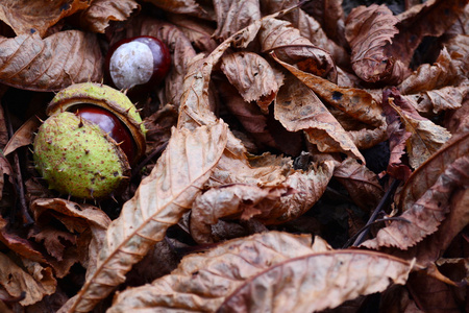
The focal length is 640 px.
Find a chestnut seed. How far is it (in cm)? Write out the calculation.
Position in the image: (138, 63)
Edge pixels: (104, 71), (170, 55)
Apparent size = √((170 − 104)² + (71 − 55)²) = 68 px
Real size ≈ 3.4 cm
Depth = focal length × real size ÷ apparent size = 640 × 3.4 ÷ 68 = 32.0 cm
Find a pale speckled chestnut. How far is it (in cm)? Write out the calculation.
Position in the image: (88, 142)
Edge pixels: (69, 194), (107, 87)
Apparent size = √((107 − 69)² + (194 − 87)²) = 114 px
Real size ≈ 5.0 cm
Depth = focal length × real size ÷ apparent size = 640 × 5.0 ÷ 114 = 28.1 cm
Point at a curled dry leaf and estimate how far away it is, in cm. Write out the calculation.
Position in the image: (341, 96)
Edge pixels: (272, 55), (383, 119)
Apparent size = √((383 − 272)² + (119 − 55)²) = 128 px
Real size ≈ 6.0 cm
Depth = focal length × real size ÷ apparent size = 640 × 6.0 ÷ 128 = 30.0 cm
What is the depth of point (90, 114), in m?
0.289
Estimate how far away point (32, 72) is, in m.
0.300
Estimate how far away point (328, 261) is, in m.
0.240
